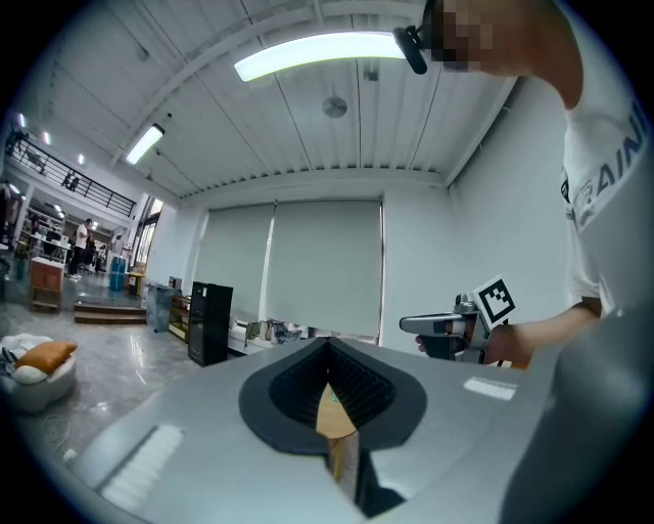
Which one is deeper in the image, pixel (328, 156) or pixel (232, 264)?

pixel (232, 264)

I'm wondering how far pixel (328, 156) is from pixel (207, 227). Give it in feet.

9.6 feet

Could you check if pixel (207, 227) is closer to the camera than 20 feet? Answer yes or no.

yes

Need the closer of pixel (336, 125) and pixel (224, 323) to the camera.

pixel (336, 125)

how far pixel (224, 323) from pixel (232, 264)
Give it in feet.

3.7 feet

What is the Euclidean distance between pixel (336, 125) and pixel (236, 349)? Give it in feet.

10.9 feet

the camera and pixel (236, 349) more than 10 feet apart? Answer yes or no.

no

